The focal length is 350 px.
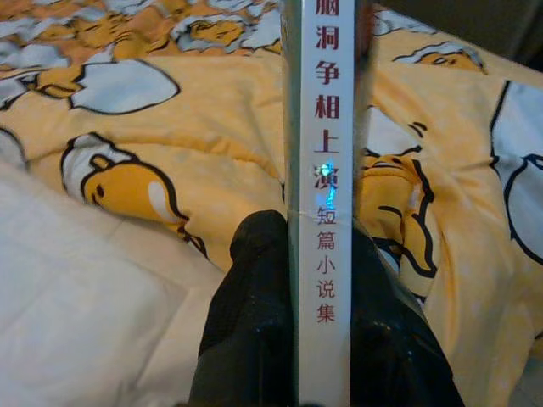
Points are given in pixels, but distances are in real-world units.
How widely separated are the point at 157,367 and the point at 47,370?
0.078 m

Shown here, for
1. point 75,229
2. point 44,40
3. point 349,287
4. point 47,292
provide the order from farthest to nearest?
1. point 44,40
2. point 75,229
3. point 47,292
4. point 349,287

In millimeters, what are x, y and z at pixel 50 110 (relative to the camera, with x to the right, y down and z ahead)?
(-236, -100, 363)

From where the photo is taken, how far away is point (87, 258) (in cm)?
30.6

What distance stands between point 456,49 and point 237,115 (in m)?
0.393

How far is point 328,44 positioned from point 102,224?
0.320 m

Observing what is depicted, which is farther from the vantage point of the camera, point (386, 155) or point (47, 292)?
point (386, 155)

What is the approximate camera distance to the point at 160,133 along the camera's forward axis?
0.336 meters

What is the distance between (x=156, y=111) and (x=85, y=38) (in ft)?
1.273

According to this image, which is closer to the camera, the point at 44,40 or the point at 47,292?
the point at 47,292

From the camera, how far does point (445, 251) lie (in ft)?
0.922

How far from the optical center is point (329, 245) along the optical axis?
6.1 centimetres

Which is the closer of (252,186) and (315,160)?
(315,160)

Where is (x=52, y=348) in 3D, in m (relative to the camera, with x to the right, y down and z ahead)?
(-0.168, 0.108, 0.262)

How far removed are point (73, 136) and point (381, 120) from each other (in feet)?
1.069

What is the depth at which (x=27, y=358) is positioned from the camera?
0.257m

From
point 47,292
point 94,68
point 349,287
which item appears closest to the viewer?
point 349,287

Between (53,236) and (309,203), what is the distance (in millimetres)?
336

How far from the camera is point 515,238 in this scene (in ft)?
1.114

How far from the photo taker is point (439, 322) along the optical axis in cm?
26.1

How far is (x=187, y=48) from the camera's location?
58.3cm

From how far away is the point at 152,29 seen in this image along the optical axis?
651 millimetres

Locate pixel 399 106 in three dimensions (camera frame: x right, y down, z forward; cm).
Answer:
(14.7, -11.7, 41.0)
